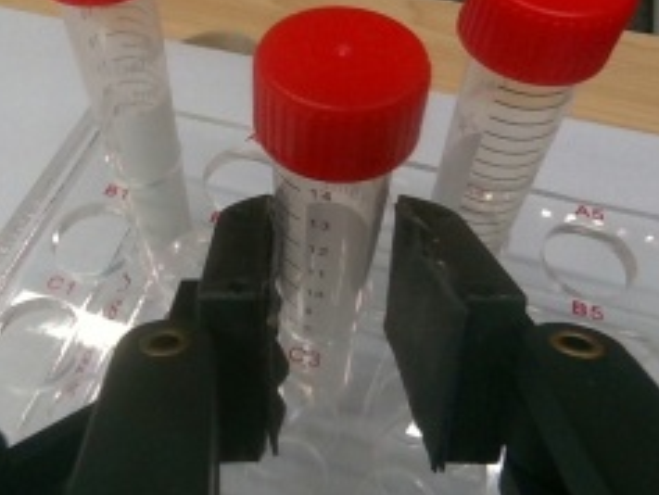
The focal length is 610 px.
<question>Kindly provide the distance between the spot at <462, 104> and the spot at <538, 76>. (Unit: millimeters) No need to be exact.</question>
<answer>17 millimetres</answer>
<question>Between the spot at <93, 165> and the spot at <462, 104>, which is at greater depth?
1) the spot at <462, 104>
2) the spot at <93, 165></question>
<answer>2)</answer>
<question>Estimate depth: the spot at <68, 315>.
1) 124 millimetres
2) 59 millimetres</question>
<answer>1)</answer>
